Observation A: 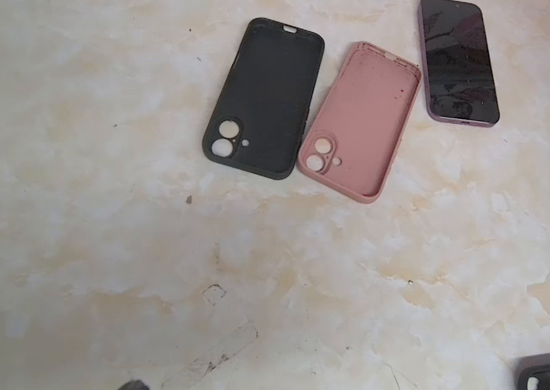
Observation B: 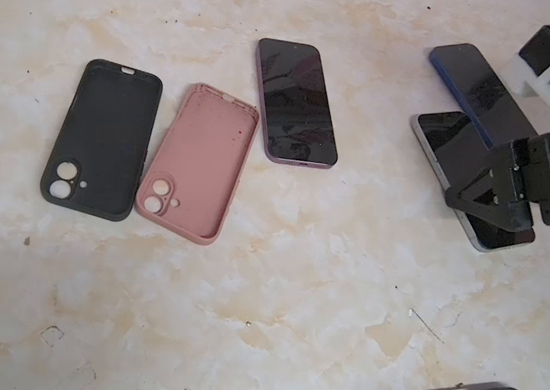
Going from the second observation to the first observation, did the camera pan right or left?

Left

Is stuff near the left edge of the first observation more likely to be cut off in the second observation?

Yes

